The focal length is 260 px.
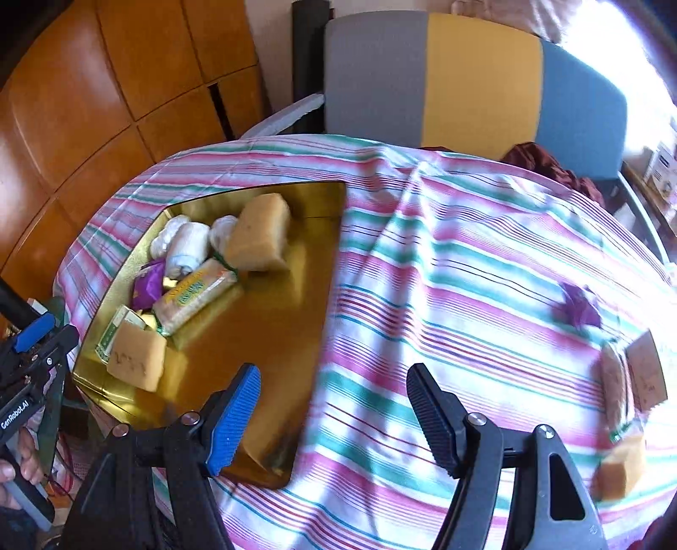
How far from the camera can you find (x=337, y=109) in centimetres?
78.0

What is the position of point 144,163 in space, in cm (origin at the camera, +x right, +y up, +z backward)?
(-69.4, 48.4, -68.1)

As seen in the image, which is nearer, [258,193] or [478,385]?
[478,385]

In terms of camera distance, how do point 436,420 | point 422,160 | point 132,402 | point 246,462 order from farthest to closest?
point 422,160 > point 132,402 > point 246,462 > point 436,420

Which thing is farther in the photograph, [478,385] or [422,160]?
[422,160]

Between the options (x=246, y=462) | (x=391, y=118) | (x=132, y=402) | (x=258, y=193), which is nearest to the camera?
(x=246, y=462)

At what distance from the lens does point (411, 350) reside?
0.190 m

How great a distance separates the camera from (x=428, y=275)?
24.1 cm

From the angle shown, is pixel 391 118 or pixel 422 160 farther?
pixel 391 118

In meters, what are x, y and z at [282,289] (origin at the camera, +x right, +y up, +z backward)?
(-0.049, 0.006, -0.252)

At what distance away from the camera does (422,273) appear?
0.766ft

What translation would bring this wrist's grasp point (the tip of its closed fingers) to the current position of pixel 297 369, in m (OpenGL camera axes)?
(-0.030, -0.025, -0.075)

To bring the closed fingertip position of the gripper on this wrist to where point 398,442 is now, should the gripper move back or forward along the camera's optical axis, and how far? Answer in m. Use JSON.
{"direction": "forward", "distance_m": 0.029}

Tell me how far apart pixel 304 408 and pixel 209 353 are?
0.352 ft

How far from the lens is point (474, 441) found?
62 millimetres

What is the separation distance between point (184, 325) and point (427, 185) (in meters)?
0.347

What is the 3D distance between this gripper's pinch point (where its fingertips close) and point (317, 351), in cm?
8.4

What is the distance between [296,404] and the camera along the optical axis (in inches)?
7.44

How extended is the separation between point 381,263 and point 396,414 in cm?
13.9

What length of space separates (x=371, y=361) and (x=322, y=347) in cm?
4.2

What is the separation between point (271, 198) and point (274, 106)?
4.313 feet

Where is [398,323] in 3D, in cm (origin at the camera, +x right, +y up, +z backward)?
(5.4, -2.4, -20.6)

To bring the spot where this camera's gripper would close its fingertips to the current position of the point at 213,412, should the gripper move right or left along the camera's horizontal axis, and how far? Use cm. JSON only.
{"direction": "left", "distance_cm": 4.0}

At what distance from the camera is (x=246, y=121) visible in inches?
39.97

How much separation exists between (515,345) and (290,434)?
20.4 centimetres

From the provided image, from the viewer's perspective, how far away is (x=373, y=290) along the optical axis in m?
0.230

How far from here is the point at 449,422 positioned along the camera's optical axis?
2.78 inches
